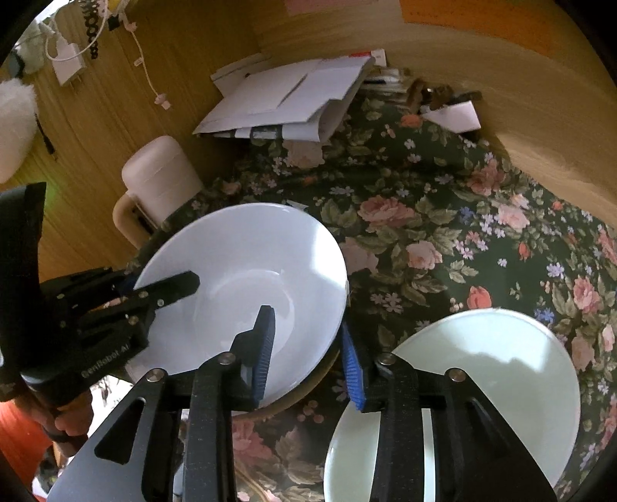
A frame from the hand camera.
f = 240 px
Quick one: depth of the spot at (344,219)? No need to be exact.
10 in.
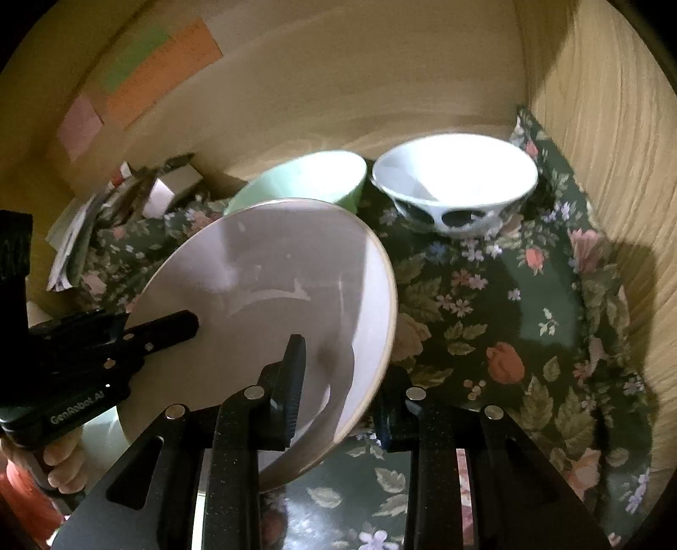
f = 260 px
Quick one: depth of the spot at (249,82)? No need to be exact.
9 in.
